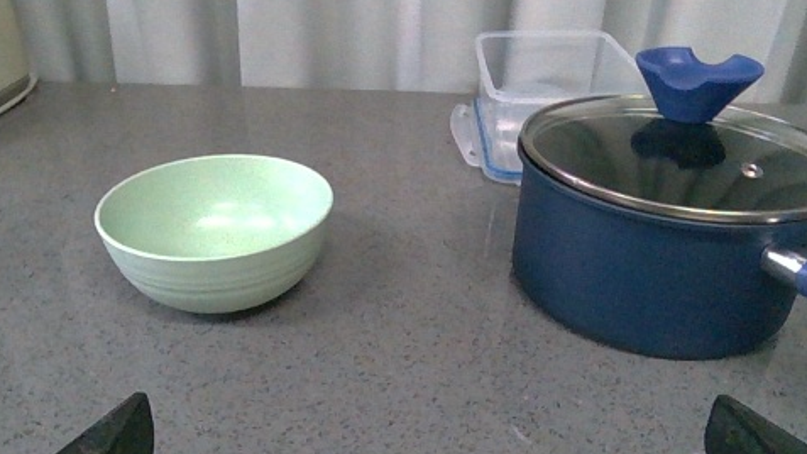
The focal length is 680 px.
fingertip distance (the dark blue pot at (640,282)): 27.1 cm
measured fingertip distance to the green bowl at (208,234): 36.3 cm
